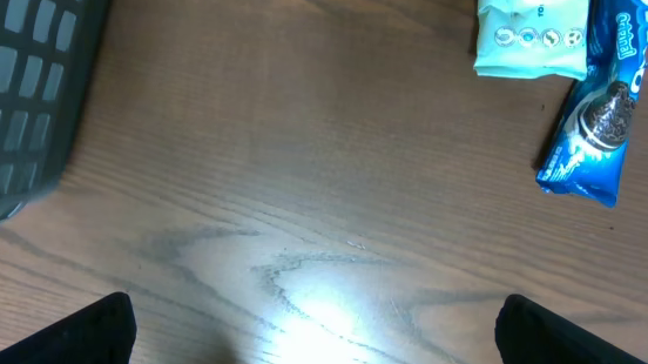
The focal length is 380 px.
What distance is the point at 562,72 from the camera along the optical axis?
27.2 cm

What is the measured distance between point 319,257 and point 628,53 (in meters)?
0.256

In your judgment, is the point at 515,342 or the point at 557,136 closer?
the point at 515,342

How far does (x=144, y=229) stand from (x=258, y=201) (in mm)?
98

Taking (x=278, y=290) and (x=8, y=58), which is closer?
(x=8, y=58)

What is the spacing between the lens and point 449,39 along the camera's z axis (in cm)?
30.1

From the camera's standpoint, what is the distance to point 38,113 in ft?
0.821

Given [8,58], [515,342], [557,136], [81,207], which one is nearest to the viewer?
[515,342]

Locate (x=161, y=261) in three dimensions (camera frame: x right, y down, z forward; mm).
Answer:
(-135, 66, 311)

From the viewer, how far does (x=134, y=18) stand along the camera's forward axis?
300 millimetres

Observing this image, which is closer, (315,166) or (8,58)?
(8,58)

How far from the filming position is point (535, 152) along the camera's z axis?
305 mm

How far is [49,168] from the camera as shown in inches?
11.17

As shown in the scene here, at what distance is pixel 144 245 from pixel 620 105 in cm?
36.5

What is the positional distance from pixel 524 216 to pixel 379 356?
6.40 inches

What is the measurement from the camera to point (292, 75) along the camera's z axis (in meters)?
0.303

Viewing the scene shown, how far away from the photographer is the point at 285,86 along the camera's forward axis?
11.94 inches

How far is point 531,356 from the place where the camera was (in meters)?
0.084

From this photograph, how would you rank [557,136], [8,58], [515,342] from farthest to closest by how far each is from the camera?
[557,136], [8,58], [515,342]

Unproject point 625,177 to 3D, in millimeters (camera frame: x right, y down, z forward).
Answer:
(237, -3, 306)

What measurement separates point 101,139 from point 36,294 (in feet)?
0.474

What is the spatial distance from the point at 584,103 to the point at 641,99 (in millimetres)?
72

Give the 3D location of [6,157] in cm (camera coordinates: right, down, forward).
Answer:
(-20.3, -1.5, 23.4)
